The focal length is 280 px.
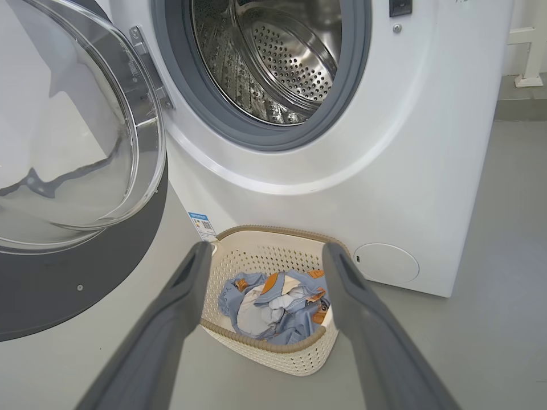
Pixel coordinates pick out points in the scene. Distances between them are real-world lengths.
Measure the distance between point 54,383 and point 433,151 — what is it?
0.816 metres

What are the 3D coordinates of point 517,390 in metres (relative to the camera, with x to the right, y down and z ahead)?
(0.327, 0.249, 0.380)

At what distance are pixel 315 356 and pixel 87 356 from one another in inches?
20.49

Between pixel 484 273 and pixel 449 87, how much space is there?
0.393 metres

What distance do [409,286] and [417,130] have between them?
292 mm

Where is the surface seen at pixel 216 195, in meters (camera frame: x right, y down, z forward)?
(-0.121, -0.019, 0.597)

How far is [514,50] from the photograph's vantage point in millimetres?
864

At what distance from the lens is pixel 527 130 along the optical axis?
83.7 cm

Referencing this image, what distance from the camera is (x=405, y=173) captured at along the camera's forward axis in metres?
0.374

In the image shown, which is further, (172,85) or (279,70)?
(279,70)

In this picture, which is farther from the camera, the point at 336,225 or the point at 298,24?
the point at 298,24

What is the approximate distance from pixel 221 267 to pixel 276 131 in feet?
0.980

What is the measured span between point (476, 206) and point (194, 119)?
0.635 m

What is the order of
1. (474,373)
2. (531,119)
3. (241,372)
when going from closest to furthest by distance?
(474,373) → (241,372) → (531,119)

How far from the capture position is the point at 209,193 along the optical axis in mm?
604

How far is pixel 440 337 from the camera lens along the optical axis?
0.456m

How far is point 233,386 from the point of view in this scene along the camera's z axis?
1.533 feet

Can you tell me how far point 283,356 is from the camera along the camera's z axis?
38.3 centimetres

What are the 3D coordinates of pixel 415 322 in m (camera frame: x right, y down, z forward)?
(0.237, 0.197, 0.483)

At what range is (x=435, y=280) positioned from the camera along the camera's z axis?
466 millimetres

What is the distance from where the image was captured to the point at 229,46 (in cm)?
59.4

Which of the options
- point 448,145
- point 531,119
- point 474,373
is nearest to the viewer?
point 448,145

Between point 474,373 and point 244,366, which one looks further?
point 244,366
